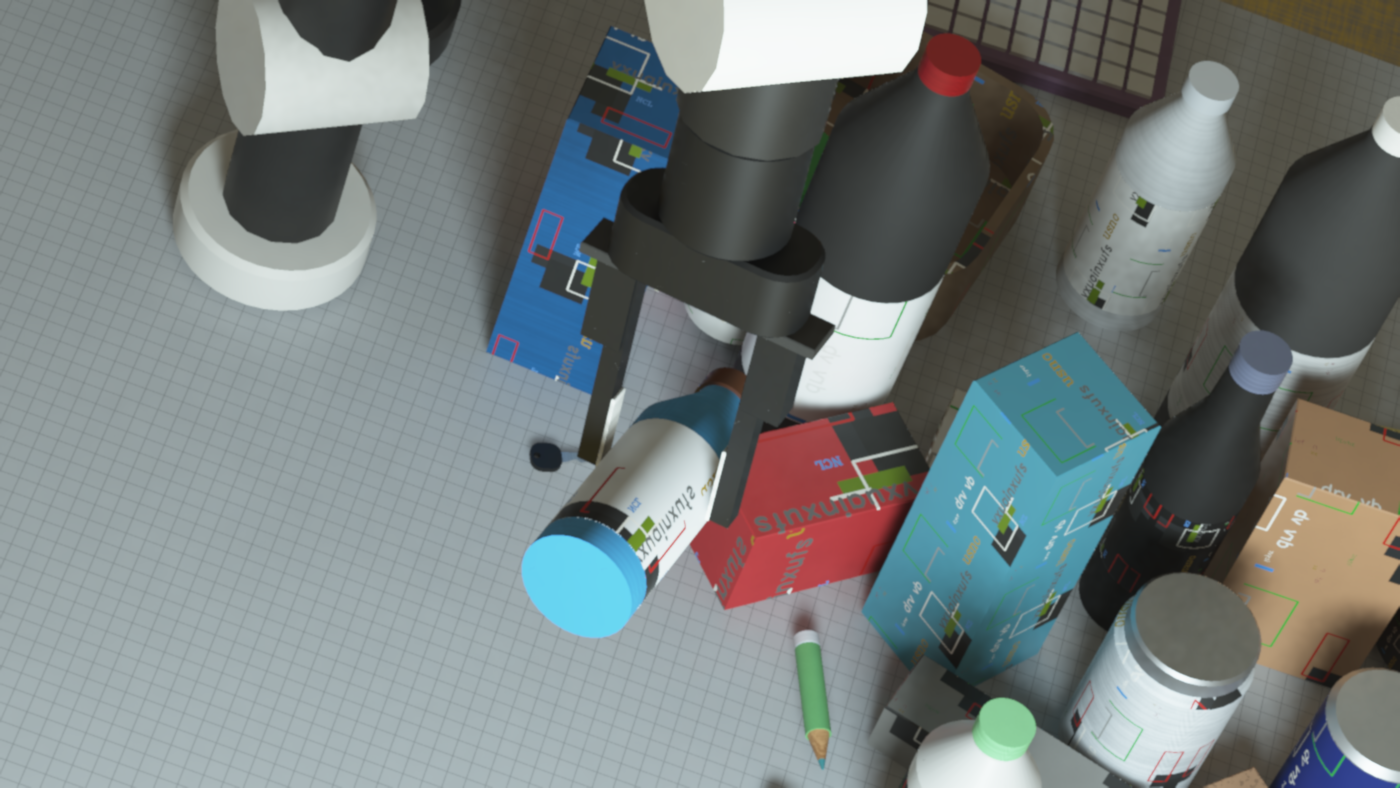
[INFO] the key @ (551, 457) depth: 2.58 m.
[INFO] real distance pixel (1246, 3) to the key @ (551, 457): 1.72 m.
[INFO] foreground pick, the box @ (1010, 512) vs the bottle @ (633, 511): The bottle.
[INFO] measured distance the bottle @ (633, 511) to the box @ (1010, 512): 0.40 m.
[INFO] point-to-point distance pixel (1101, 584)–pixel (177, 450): 0.52 m.
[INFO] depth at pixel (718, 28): 1.90 m.
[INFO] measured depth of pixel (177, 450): 2.52 m.
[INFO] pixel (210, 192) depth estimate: 2.59 m.
